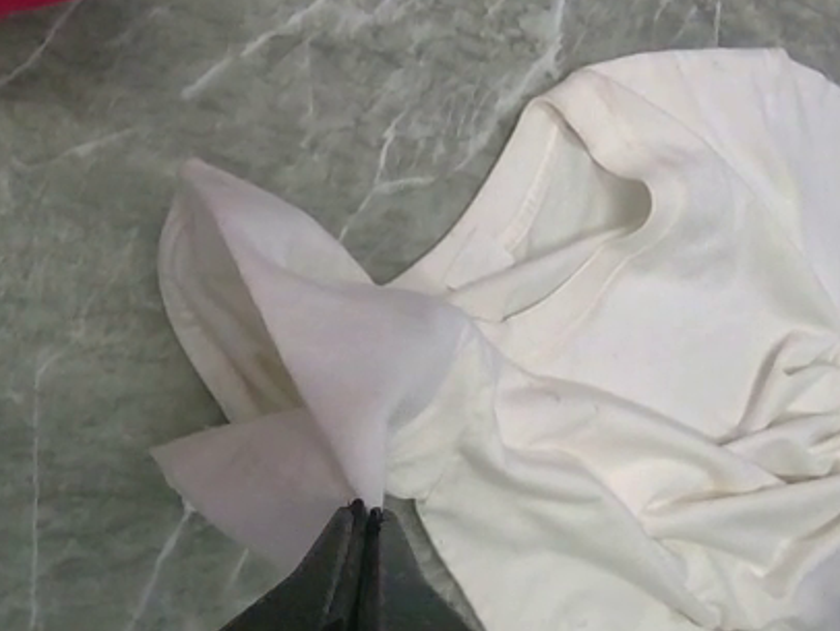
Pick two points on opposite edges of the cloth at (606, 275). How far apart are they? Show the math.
Actual size ≈ 30.7 cm
Opposite edges: (464, 592), (707, 53)
Size in pixels = sqrt((707 - 464)^2 + (592 - 53)^2) = 591 px
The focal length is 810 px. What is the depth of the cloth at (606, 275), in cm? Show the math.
Distance from the camera = focal length * actual size / size in pixels = 810 * 30.7 / 591 = 42.1 cm
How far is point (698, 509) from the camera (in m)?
0.438
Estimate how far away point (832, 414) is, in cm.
50.2
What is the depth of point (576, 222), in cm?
39.1
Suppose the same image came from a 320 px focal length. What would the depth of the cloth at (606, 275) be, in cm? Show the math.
Distance from the camera = focal length * actual size / size in pixels = 320 * 30.7 / 591 = 16.6 cm
